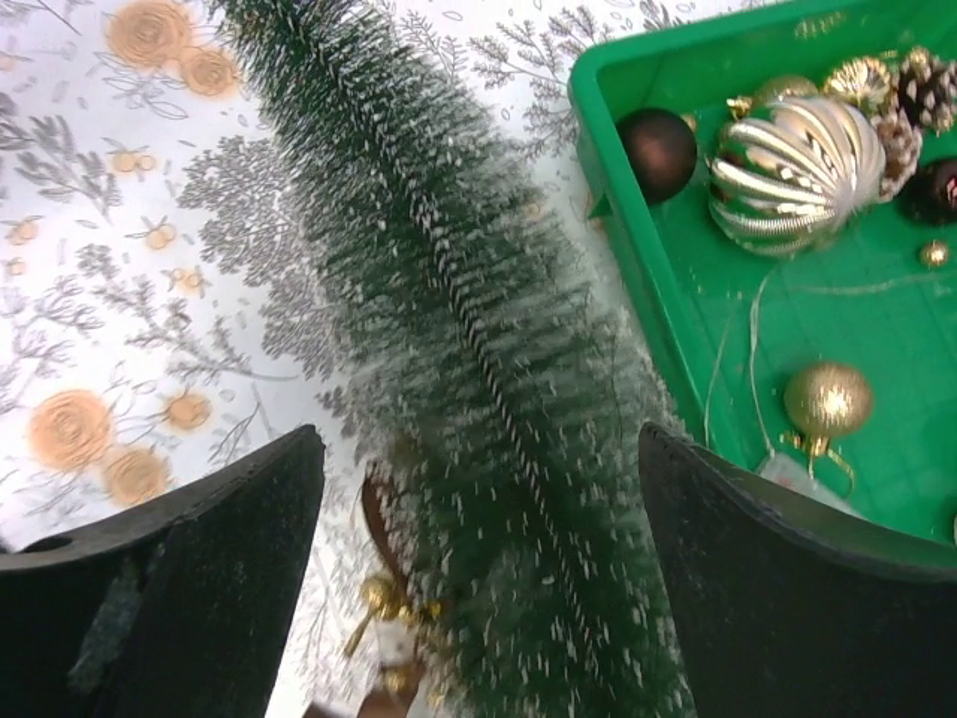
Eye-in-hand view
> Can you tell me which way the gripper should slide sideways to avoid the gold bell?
right
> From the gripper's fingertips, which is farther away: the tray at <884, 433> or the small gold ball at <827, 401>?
tray
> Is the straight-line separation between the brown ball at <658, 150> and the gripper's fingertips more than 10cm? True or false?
true
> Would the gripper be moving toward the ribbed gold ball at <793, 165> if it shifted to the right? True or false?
true
